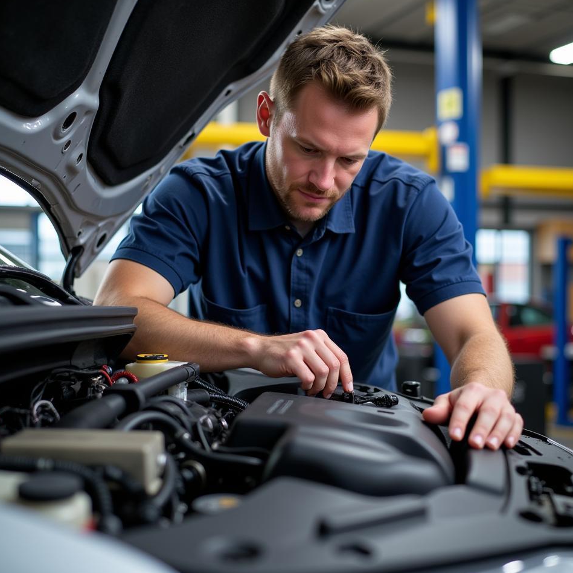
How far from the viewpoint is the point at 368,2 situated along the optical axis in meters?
6.38

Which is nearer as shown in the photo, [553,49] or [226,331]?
[226,331]

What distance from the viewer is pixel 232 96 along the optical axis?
1465 millimetres

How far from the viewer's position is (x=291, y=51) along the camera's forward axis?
145 centimetres

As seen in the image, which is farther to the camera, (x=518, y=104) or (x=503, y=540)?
(x=518, y=104)

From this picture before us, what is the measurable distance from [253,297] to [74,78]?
2.26ft

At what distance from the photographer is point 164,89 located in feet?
4.17

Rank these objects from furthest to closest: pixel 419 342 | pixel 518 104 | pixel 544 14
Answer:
pixel 518 104 > pixel 544 14 > pixel 419 342

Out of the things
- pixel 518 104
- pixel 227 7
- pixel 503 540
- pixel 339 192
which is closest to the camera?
pixel 503 540

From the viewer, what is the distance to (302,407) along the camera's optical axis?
79 centimetres

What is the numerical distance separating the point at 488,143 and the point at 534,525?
8.91 m

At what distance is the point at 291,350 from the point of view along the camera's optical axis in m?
0.97

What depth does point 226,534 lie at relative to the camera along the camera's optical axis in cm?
48

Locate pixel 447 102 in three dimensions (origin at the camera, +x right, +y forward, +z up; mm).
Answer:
(875, 3284, 1003)

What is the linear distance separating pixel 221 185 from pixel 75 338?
2.87ft

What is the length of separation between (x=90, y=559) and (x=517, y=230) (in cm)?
978

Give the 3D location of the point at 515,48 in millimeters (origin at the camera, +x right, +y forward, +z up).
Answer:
(3026, 7954, 3137)

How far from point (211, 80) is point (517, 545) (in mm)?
1130

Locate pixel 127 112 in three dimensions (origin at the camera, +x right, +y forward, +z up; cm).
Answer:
(-33, 127, 37)

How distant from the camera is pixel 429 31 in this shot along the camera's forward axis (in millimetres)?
7222

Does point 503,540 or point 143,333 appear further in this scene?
point 143,333

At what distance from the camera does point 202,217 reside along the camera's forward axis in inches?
60.7

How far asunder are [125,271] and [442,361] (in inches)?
80.0
